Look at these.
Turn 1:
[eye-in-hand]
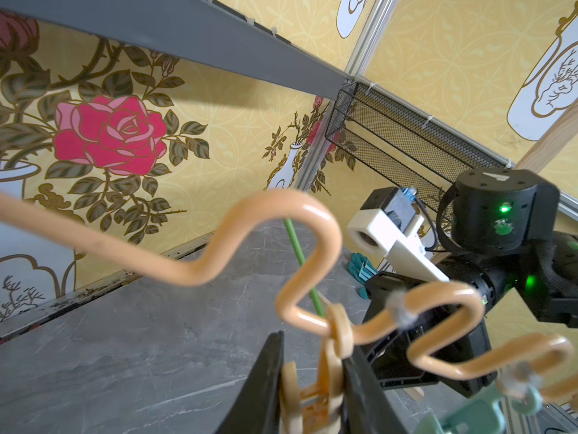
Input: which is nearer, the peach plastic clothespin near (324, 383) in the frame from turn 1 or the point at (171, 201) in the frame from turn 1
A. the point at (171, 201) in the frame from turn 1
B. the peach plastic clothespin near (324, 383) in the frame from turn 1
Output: B.
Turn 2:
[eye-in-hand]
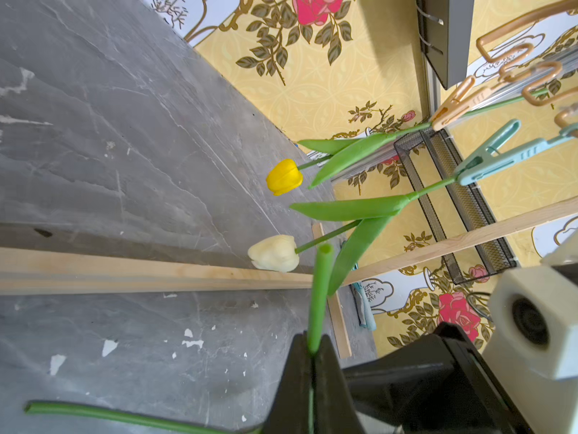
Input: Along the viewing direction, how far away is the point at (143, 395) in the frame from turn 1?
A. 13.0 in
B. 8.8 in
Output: A.
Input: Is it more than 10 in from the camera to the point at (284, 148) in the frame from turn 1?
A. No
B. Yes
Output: B.
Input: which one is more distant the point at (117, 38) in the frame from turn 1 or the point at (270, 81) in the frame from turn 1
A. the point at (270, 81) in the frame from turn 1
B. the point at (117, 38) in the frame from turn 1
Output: A.
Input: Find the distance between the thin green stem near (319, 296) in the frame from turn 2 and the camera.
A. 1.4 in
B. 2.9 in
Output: B.
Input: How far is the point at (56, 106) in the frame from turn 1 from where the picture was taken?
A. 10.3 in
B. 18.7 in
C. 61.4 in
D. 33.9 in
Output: A.
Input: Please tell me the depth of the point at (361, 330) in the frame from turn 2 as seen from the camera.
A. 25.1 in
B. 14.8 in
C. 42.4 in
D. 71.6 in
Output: A.
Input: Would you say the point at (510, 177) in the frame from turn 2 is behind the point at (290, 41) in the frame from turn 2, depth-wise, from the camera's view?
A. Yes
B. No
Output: A.
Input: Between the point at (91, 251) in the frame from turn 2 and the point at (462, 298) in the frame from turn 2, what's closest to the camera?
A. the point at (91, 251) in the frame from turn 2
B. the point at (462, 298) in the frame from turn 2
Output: A.
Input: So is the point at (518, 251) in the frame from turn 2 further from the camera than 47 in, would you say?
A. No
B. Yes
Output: A.
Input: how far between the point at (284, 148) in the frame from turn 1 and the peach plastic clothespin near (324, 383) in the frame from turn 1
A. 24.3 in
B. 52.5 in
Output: A.
